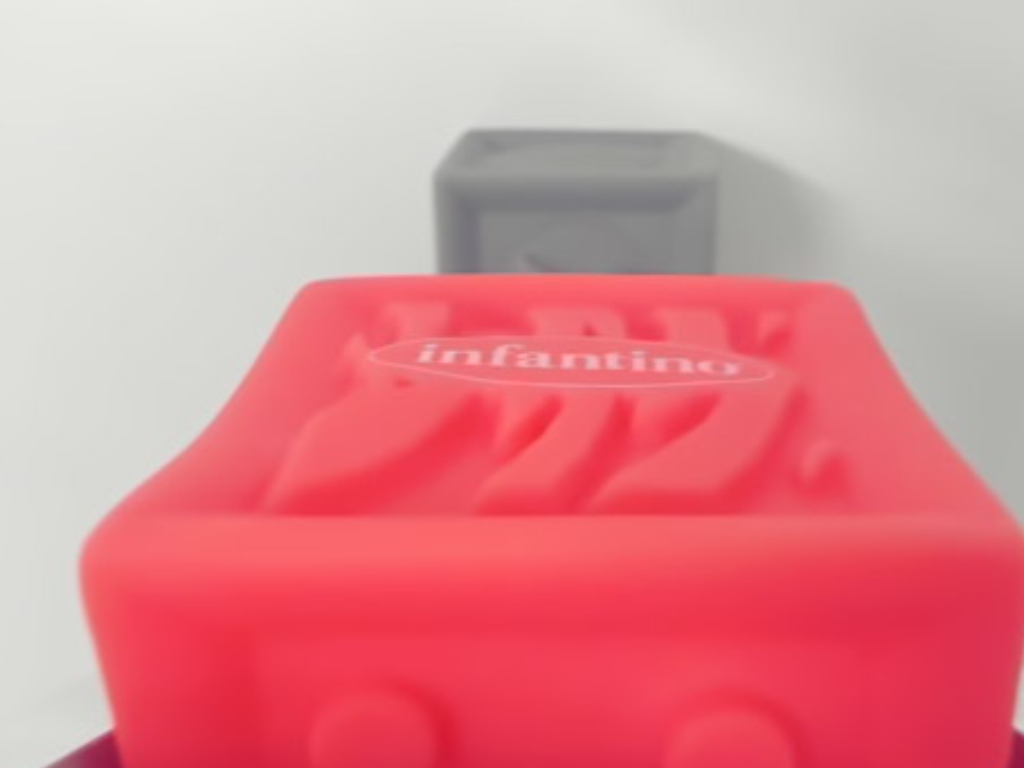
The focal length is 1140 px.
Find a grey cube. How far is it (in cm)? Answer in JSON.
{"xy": [530, 199], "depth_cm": 21.8}
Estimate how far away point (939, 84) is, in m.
0.257
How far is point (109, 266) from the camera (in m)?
0.271
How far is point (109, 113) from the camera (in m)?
0.261
